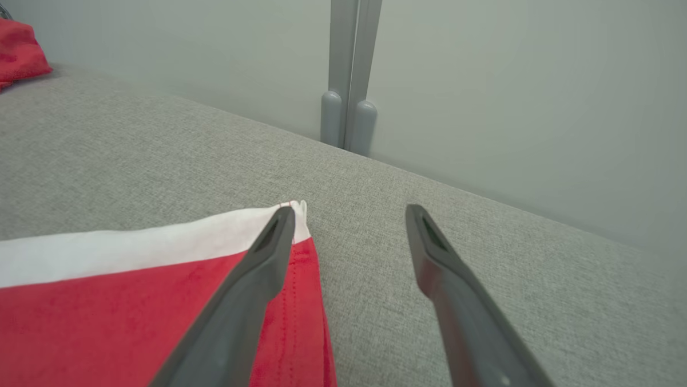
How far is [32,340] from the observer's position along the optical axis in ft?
0.371

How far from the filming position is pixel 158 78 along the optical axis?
0.621 metres

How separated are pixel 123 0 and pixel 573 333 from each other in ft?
2.591

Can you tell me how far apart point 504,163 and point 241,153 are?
0.432 metres

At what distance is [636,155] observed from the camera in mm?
392

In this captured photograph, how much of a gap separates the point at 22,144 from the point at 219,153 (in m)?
0.154

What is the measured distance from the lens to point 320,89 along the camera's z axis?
502mm

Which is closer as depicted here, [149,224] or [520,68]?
[149,224]

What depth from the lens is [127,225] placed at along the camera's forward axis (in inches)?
6.64

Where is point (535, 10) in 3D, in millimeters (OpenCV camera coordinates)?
(224, -214, 322)

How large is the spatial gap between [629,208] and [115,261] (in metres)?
0.663

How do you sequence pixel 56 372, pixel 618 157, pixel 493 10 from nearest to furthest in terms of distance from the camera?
pixel 56 372 < pixel 493 10 < pixel 618 157

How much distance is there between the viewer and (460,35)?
0.367 meters

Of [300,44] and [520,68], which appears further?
[300,44]

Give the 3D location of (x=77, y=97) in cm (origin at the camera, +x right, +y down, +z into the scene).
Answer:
(-25.4, -9.2, 25.5)

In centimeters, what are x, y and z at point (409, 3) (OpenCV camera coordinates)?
(8.7, -24.7, 36.3)

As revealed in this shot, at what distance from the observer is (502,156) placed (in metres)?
0.469

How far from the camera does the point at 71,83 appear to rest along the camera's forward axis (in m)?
0.269

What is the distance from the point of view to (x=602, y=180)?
0.435 metres

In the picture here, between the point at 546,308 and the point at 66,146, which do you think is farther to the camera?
the point at 66,146

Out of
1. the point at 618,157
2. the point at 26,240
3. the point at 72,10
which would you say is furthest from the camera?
the point at 72,10

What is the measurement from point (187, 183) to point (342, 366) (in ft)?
0.507

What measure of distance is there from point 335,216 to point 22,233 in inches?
7.46
